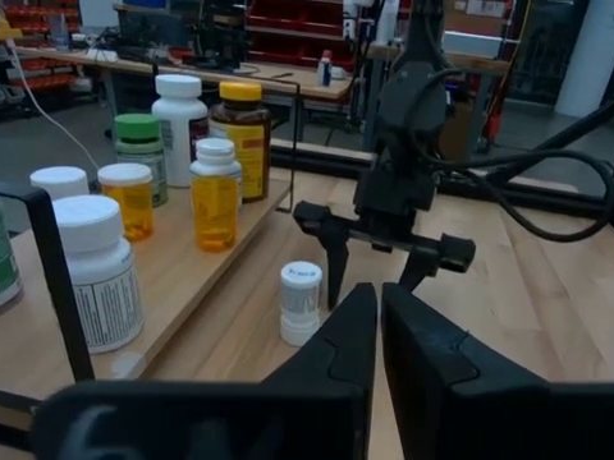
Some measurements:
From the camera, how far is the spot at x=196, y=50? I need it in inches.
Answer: Maybe 117.4 inches.
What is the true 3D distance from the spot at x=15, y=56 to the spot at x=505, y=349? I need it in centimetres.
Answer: 252.8 centimetres
